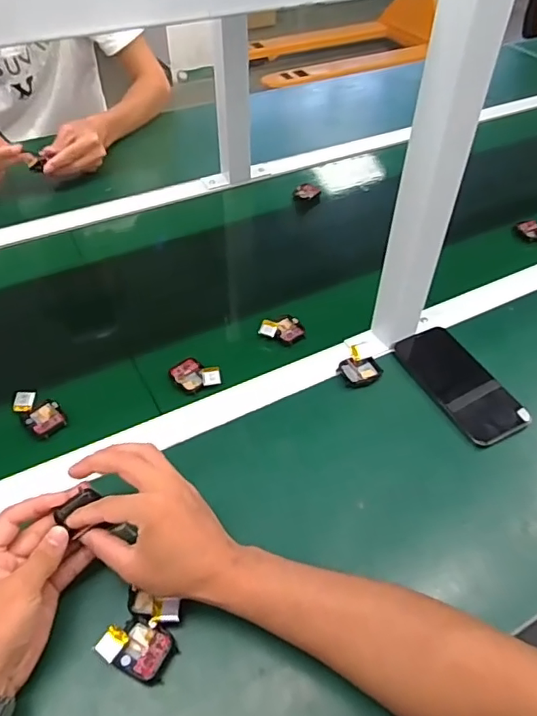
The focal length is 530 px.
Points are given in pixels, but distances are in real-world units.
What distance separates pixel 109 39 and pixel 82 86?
12.3cm

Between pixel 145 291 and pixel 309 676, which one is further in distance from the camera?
pixel 145 291

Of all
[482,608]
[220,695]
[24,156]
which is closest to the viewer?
[220,695]

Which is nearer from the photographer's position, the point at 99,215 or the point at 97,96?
the point at 99,215

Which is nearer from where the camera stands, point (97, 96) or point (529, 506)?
point (529, 506)

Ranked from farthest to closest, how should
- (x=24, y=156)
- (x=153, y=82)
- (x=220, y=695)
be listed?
(x=153, y=82) > (x=24, y=156) > (x=220, y=695)

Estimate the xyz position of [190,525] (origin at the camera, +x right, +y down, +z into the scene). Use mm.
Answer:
(-58, 125, 396)

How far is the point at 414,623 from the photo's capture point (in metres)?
0.360

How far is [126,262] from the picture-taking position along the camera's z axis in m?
1.084

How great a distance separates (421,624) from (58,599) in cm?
28.3

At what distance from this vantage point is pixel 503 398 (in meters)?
0.563

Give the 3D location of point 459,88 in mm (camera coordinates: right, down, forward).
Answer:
(152, -215, 415)

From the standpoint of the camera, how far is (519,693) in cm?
32.6

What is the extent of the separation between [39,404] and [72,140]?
0.476m

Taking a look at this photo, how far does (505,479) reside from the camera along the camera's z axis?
1.700ft

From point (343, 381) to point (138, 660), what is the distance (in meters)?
0.330

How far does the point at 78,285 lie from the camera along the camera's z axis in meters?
1.259

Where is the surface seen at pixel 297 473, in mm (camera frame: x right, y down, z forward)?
(29, 113, 516)

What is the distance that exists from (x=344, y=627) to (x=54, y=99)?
1.045 metres

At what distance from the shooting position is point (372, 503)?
0.494 metres

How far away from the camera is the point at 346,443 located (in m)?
0.531

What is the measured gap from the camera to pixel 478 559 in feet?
1.513

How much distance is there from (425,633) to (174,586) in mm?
179
